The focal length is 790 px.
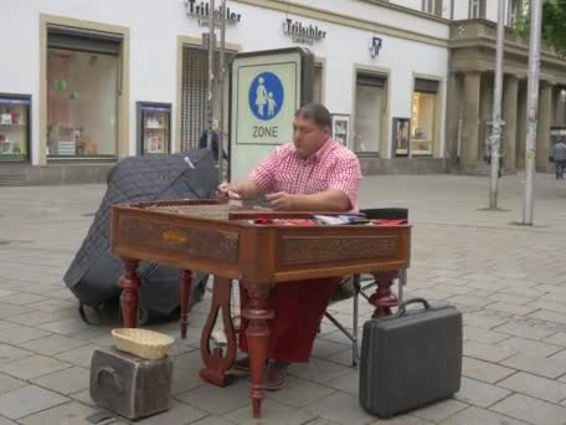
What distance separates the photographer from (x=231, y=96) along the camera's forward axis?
669cm

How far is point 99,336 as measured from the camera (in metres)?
4.87

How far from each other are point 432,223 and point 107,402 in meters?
9.54

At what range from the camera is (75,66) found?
19.0 meters

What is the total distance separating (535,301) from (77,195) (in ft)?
36.9

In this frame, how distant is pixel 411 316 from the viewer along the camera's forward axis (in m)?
3.71

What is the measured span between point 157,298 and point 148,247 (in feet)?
4.18

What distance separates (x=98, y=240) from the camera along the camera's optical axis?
520cm

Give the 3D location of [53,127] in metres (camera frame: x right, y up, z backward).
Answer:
(-5.53, 2.05, -18.82)

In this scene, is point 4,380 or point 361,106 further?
point 361,106

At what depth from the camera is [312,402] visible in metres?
3.85

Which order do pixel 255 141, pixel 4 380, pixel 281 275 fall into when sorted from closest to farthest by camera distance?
pixel 281 275, pixel 4 380, pixel 255 141

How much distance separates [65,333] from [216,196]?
4.22ft

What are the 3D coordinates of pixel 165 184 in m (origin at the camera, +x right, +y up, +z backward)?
(-0.79, 0.19, -5.30)

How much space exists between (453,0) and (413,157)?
6.50 metres

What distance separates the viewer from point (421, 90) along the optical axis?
30.1m

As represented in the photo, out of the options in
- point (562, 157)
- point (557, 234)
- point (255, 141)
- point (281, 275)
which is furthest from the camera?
point (562, 157)

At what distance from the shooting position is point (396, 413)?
3.66m

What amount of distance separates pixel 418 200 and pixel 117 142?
7.62 meters

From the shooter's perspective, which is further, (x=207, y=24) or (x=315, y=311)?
(x=207, y=24)

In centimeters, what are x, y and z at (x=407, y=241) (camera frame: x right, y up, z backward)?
(61, -14, -386)

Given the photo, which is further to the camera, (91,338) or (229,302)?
(91,338)

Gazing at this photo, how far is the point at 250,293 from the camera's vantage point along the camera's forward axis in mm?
3407
